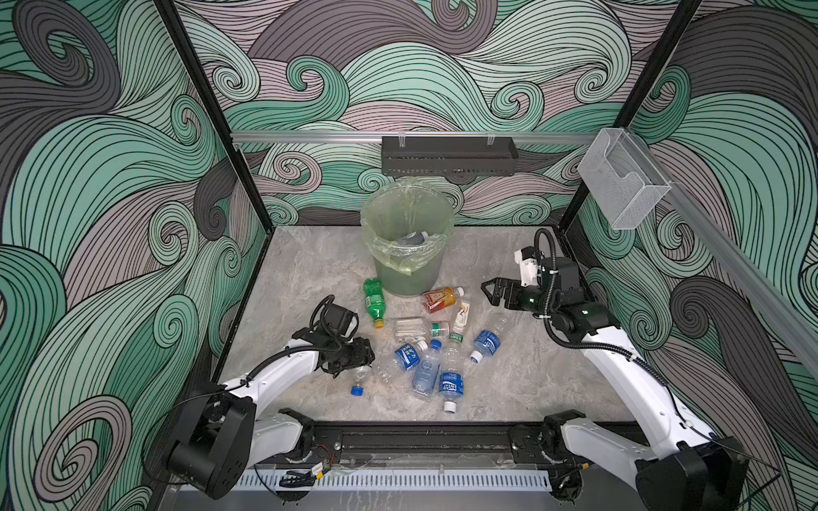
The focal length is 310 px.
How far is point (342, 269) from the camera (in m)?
1.103
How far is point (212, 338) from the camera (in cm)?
92.2
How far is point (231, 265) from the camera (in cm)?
101.8
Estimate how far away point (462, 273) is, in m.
1.108
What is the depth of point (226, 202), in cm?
98.7
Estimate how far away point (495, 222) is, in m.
1.267
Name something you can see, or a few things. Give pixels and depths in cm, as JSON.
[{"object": "grey mesh waste bin", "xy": [406, 222], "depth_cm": 104.4}, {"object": "green plastic bin liner", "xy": [405, 220], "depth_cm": 103.8}, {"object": "red yellow tea bottle", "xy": [435, 301], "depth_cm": 95.6}, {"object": "clear blue tinted bottle", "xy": [426, 372], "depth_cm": 81.4}, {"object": "clear bottle green cap", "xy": [406, 328], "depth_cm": 94.7}, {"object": "green bottle yellow cap", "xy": [376, 305], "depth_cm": 94.6}]
